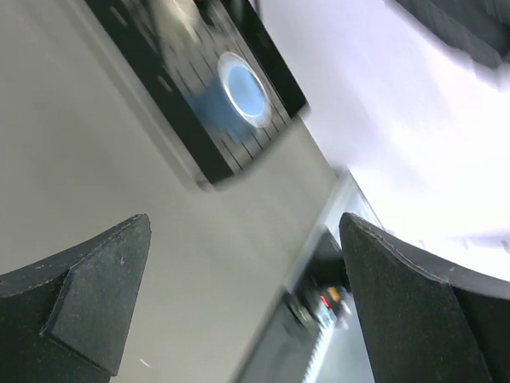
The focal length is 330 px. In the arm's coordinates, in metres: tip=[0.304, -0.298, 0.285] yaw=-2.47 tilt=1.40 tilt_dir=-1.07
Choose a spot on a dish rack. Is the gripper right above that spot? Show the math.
Dish rack: at (113, 1)
Spot straight below the gripper: (64, 286)
Offset right in the image: about -0.038 m, after correcting for the viewing angle (in raw pixels, the point is right of the landing spot)
Offset up in the image: about 0.320 m
Image right, in the arm's axes = (cos(yaw), sin(yaw)) = (cos(-2.47), sin(-2.47)) = (-0.783, -0.622)
Image up, in the arm's axes = (-sin(yaw), cos(yaw)) = (0.622, -0.783)
Move = offset right * image right + offset up * image up = -0.038 * (-0.783, -0.622) + 0.320 * (0.622, -0.783) = (0.229, -0.227) m
New position = tip + move = (0.304, -0.298) + (0.229, -0.227) = (0.533, -0.525) m
Length of the move = sqrt(0.229^2 + (-0.227)^2) = 0.322 m
Lined up (within 0.02 m)? 0.322 >= 0.02, so no
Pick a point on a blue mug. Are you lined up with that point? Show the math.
Blue mug: at (232, 106)
Spot straight below the gripper: (64, 286)
Offset right in the image: about 0.120 m
Offset up in the image: about 0.222 m
Image right, in the arm's axes = (cos(yaw), sin(yaw)) = (cos(-2.47), sin(-2.47)) = (-0.783, -0.622)
Image up, in the arm's axes = (-sin(yaw), cos(yaw)) = (0.622, -0.783)
Move = offset right * image right + offset up * image up = 0.120 * (-0.783, -0.622) + 0.222 * (0.622, -0.783) = (0.044, -0.248) m
New position = tip + move = (0.304, -0.298) + (0.044, -0.248) = (0.348, -0.546) m
Length of the move = sqrt(0.044^2 + (-0.248)^2) = 0.252 m
Lined up (within 0.02 m)? 0.252 >= 0.02, so no
